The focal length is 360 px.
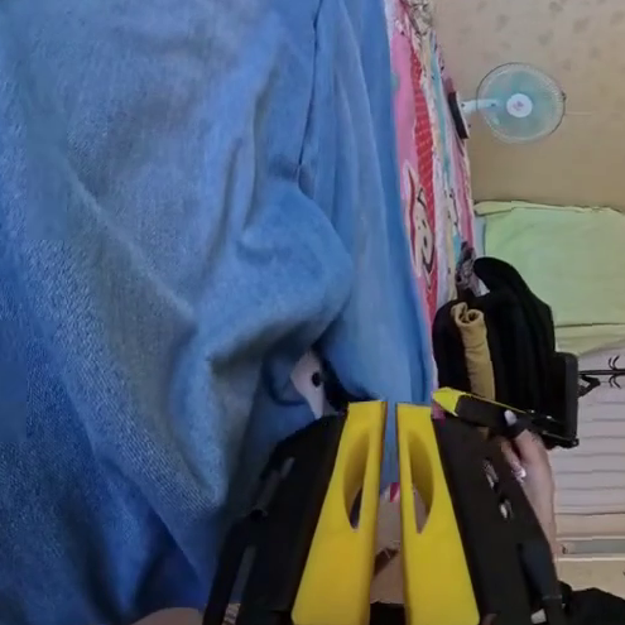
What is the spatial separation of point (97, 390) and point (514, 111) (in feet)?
5.117

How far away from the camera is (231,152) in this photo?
154 millimetres

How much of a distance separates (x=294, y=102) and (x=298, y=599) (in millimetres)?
215

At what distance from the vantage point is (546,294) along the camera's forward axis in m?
1.793

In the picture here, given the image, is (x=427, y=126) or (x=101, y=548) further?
(x=427, y=126)

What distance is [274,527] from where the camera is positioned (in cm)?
7.3

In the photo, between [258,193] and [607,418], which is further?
[607,418]

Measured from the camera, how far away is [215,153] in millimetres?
149

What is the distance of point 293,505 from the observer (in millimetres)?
78

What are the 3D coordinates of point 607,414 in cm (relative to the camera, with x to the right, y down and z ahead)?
(190.9, 56.0, 172.3)

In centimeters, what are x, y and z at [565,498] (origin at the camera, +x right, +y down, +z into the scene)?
(166.7, 116.5, 173.2)

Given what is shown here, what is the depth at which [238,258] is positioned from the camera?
0.491ft

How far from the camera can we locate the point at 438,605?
1.92 inches

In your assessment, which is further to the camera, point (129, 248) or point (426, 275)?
point (426, 275)

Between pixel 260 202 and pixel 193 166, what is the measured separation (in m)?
0.037

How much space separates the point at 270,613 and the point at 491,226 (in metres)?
2.338

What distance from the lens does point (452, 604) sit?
4.8 cm

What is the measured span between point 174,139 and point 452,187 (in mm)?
992

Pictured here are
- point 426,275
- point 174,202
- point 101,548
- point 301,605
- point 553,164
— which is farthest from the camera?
point 553,164

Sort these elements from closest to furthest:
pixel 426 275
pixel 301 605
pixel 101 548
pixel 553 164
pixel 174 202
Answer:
pixel 301 605
pixel 101 548
pixel 174 202
pixel 426 275
pixel 553 164

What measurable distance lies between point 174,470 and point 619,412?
2.617 metres

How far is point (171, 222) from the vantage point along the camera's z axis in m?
0.129

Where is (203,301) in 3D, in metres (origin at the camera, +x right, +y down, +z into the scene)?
(-0.040, -0.005, 0.134)
